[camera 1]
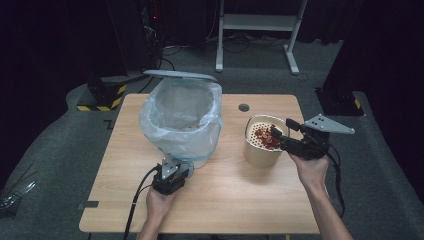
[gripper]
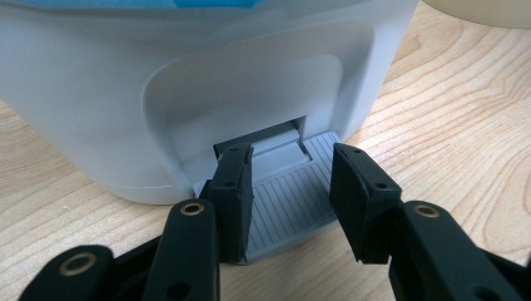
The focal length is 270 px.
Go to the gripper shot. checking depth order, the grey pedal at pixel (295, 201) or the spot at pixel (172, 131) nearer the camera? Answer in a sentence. It's the spot at pixel (172, 131).
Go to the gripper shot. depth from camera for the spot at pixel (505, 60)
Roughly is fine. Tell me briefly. 19 centimeters.
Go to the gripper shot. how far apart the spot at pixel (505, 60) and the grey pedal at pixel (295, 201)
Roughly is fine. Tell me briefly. About 20 centimeters apart.
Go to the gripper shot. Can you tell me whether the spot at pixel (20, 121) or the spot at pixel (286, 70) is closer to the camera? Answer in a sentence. The spot at pixel (286, 70) is in front.
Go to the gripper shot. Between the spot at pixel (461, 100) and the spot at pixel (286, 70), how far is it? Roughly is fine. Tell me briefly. Straight line: 15 centimeters.
